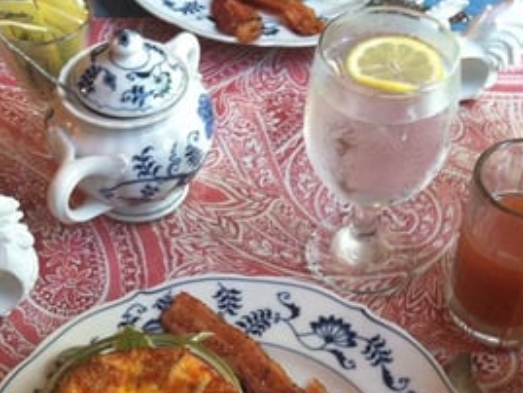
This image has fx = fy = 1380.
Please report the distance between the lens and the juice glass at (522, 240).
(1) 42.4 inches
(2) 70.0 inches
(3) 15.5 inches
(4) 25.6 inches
(4) 25.6 inches
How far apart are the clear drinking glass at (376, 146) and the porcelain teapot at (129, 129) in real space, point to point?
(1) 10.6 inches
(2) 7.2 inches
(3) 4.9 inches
(3) 4.9 inches
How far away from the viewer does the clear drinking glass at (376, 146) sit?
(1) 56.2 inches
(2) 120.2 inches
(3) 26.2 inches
(3) 26.2 inches
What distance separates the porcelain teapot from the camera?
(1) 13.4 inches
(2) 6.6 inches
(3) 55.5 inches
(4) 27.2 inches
(4) 27.2 inches
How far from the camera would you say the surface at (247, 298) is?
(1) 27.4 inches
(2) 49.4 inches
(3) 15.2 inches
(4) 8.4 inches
(1) 27.4 inches
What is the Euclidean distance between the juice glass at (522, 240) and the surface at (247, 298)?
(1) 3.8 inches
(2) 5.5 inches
(2) 5.5 inches
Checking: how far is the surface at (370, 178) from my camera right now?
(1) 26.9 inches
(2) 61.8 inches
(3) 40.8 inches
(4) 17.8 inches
(1) 26.9 inches
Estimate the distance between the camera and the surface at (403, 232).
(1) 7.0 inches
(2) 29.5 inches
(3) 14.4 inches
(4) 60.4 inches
(2) 29.5 inches
